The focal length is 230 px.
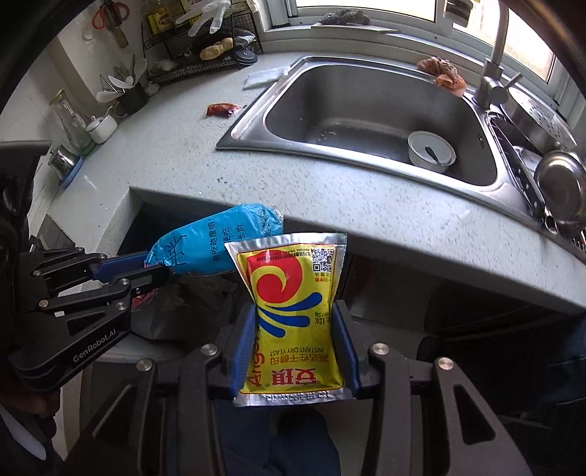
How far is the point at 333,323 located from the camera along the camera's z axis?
10.4 cm

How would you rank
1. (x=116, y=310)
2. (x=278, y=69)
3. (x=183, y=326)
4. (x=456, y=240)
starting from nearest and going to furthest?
(x=116, y=310) < (x=456, y=240) < (x=278, y=69) < (x=183, y=326)

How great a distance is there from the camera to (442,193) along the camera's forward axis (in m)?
0.21

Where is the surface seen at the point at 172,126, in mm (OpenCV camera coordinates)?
(-252, -251, 357)

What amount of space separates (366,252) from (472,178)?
31.3 cm

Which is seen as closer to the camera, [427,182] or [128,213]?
[427,182]

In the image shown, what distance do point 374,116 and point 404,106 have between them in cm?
9.2

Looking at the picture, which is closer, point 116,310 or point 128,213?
point 116,310

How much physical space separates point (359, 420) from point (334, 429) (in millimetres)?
113

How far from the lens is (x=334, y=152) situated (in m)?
0.25

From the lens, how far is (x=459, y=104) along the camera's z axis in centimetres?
32.2

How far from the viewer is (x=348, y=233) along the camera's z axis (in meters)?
0.21

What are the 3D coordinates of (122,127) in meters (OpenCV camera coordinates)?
(-0.530, -0.372, 0.449)

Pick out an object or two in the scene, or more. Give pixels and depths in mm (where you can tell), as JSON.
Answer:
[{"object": "yellow yeast packet", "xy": [293, 315], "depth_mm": 111}, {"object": "red sachet", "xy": [222, 109], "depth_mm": 327}, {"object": "white bowl", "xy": [432, 150], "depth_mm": 412}, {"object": "sink", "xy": [366, 154]}]

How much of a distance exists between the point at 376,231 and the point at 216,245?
145mm

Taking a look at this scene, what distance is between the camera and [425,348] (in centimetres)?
79.2

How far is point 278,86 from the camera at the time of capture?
1.159 feet

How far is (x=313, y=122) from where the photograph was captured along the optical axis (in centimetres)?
52.4
